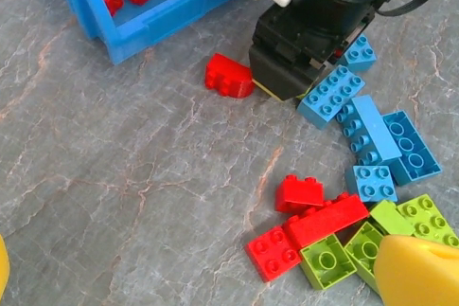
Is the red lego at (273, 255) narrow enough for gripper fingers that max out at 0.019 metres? No.
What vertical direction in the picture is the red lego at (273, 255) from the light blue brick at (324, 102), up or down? Down.
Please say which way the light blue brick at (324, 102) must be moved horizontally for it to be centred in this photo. Left.
